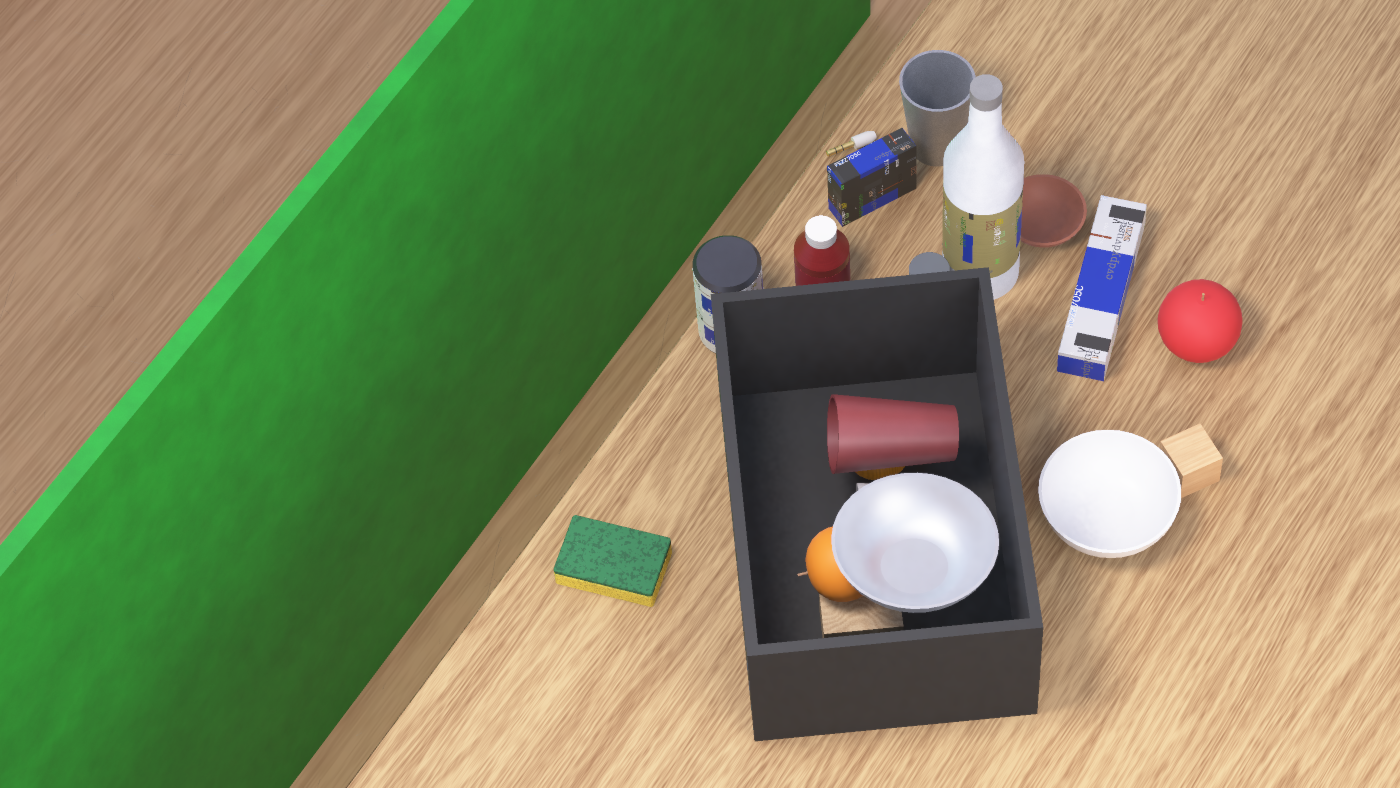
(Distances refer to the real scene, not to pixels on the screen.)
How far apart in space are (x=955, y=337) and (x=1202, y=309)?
23.7cm

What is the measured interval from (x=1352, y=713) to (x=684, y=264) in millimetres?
1303

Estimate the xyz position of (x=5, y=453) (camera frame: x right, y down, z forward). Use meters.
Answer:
(-0.823, 0.071, 4.174)

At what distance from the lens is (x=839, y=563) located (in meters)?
3.13

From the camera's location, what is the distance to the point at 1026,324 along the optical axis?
3.44 meters

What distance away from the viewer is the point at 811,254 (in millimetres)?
3390

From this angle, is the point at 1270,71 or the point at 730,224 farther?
the point at 730,224

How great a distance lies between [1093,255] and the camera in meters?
3.44

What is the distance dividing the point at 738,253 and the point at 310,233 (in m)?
0.41

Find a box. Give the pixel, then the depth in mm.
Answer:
(871, 177), 3471 mm

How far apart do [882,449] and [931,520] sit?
87 millimetres

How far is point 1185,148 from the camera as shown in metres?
3.54

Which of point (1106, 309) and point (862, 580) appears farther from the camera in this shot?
point (1106, 309)

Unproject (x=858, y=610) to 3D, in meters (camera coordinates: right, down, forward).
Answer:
(0.145, 0.198, 3.226)

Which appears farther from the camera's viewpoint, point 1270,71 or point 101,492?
point 1270,71

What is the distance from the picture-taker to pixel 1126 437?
3320 millimetres

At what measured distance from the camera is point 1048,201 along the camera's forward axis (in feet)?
11.52

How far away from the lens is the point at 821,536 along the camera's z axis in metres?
3.20
